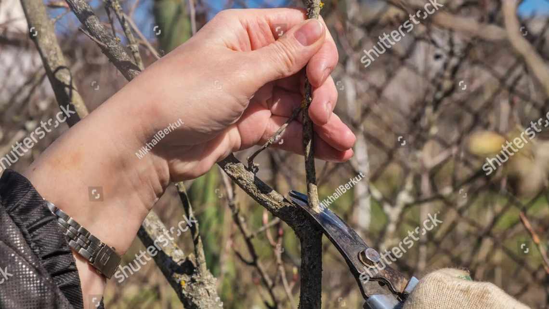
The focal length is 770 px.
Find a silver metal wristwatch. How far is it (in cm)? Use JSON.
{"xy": [86, 243], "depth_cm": 49.2}
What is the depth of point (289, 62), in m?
0.518
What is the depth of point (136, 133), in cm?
50.2
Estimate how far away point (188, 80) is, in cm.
50.2
